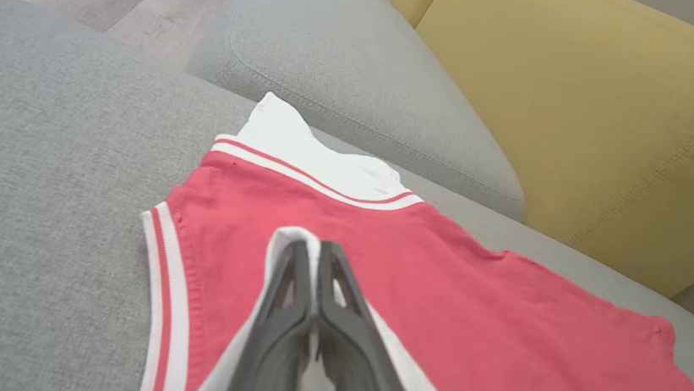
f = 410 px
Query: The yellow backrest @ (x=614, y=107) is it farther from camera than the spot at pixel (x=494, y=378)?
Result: yes
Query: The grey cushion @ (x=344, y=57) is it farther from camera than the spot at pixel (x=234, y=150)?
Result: yes
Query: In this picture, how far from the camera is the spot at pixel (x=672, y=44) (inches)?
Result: Approximately 26.7 in.
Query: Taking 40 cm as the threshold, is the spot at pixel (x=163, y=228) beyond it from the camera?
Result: no
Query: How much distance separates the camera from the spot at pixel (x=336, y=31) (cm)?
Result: Approximately 70.7 cm.
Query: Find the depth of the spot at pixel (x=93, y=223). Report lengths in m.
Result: I'd estimate 0.169 m.
